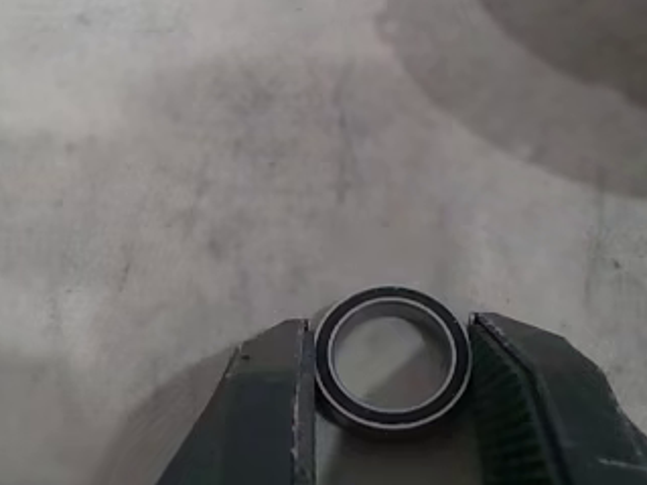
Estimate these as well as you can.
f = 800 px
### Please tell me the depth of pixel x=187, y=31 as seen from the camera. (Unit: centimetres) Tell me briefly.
The range from the camera to pixel x=187, y=31 is 14.5 centimetres.

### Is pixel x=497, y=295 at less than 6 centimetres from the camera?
No

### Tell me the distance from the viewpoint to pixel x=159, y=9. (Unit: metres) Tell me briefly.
Measured from the camera, pixel x=159, y=9 is 0.148 metres away.

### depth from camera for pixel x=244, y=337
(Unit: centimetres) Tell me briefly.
From where the picture was taken, pixel x=244, y=337 is about 10.9 centimetres away.

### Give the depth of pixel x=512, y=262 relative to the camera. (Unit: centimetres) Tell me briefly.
The range from the camera to pixel x=512, y=262 is 11.6 centimetres.

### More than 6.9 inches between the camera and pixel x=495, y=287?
No

